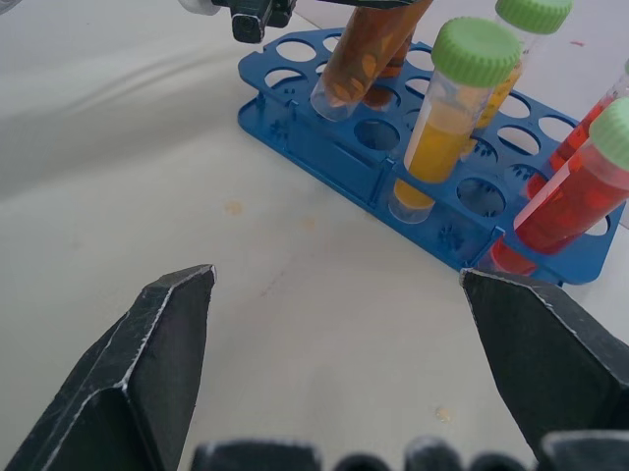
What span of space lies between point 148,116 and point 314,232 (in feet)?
0.495

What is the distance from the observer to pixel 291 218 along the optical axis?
25.5cm

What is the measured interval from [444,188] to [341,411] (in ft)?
0.430

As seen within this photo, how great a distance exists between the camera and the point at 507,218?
0.703ft

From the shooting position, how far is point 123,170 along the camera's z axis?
25.2 cm

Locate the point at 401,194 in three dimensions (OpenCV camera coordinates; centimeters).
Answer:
(5.7, -2.5, 23.8)

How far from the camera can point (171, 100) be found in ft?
0.966

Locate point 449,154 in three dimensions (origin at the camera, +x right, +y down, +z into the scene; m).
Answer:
(0.073, -0.042, 0.200)

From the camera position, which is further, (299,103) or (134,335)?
(299,103)

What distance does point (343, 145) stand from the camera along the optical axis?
245 millimetres

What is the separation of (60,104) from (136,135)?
0.202 ft

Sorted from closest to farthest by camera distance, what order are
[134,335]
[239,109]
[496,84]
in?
1. [134,335]
2. [496,84]
3. [239,109]

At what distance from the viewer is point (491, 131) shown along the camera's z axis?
25.7cm

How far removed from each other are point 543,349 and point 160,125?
27.7 centimetres

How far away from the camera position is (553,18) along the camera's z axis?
18.6 cm

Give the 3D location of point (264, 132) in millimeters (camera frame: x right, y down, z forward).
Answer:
(-32, -74, 280)

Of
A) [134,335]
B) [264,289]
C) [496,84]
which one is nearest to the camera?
[134,335]

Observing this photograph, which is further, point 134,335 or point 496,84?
point 496,84

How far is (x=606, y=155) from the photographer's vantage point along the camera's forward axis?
152 millimetres

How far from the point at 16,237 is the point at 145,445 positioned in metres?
0.209

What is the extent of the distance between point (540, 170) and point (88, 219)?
279 mm

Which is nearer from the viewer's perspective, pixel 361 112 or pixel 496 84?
pixel 496 84

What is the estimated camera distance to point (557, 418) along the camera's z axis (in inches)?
2.66
